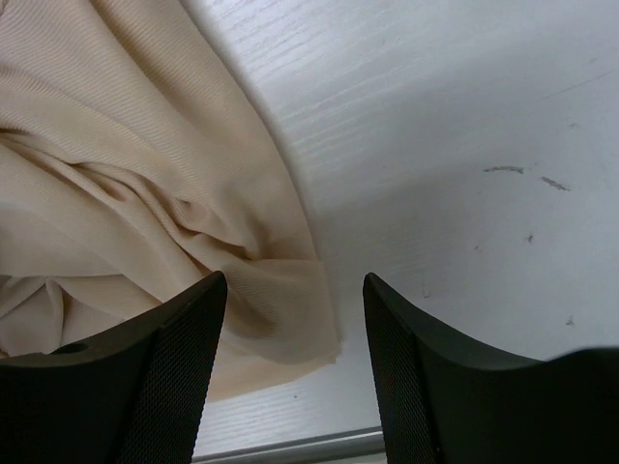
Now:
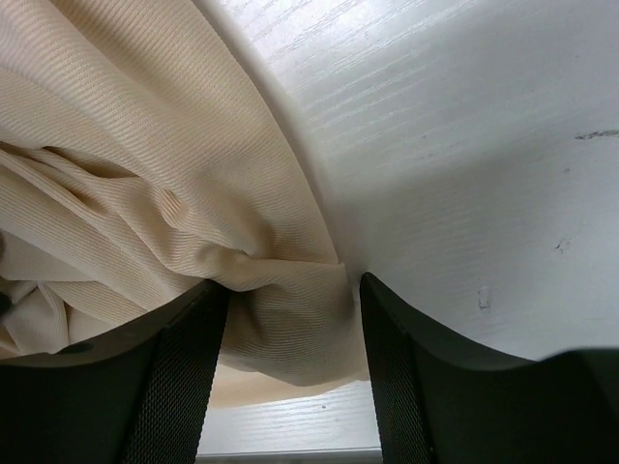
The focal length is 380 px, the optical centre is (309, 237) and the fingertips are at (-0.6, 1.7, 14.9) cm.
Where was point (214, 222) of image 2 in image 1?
[231, 226]
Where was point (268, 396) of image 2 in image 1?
[247, 388]
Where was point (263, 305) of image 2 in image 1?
[260, 294]
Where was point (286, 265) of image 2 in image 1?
[279, 262]
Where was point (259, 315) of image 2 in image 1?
[256, 302]
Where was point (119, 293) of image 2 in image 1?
[135, 285]
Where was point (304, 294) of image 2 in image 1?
[293, 283]
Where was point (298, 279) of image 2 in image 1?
[288, 274]
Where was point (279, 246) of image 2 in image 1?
[272, 246]
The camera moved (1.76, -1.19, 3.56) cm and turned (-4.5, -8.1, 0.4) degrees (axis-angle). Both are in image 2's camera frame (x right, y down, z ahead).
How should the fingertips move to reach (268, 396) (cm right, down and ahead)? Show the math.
Match in image 1: (247, 388)
Lens distortion: small
With the camera's turn undone = (247, 388) rotated by (4.5, 8.1, -0.4) degrees = (303, 353)
Shift in y = 353 - 396 = -43 px
Pixels from centre = 353 - 237 = 116 px
Depth = (focal length * move down - pixels from centre * move ahead) / shift = (380 * (-1.19) - 116 * 3.56) / (-43) = (-452.2 - 412.96) / (-43) = -865.16 / (-43) = 20.1 cm
Right of the camera = (x - centre x) * depth / focal length = (268 - 309) * 20.1 / 380 = -2.2 cm
Down from the camera = (y - centre y) * depth / focal length = (396 - 237) * 20.1 / 380 = 8.4 cm
Offset = (right, down, depth) - fingertips = (-2.2, 8.4, 20.1) - (-0.6, 1.7, 14.9) = (-1.6, 6.7, 5.2) cm
Between the fingers? no
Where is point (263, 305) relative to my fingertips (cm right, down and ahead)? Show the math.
Match in image 1: (260, 294)
Lens distortion: small
With the camera's turn undone = (260, 294) rotated by (4.5, 8.1, -0.4) degrees = (314, 264)
Shift in x = 314 - 263 = 51 px
Pixels from centre = 314 - 309 = 5 px
Depth = (focal length * move right - pixels from centre * move ahead) / shift = (380 * 1.76 - 5 * 3.56) / 51 = (668.8 - 17.8) / 51 = 651 / 51 = 12.8 cm
Right of the camera = (x - centre x) * depth / focal length = (263 - 309) * 12.8 / 380 = -1.5 cm
Down from the camera = (y - centre y) * depth / focal length = (305 - 237) * 12.8 / 380 = 2.3 cm
Offset = (right, down, depth) - fingertips = (-1.5, 2.3, 12.8) - (-0.6, 1.7, 14.9) = (-0.9, 0.6, -2.1) cm
Between the fingers? maybe
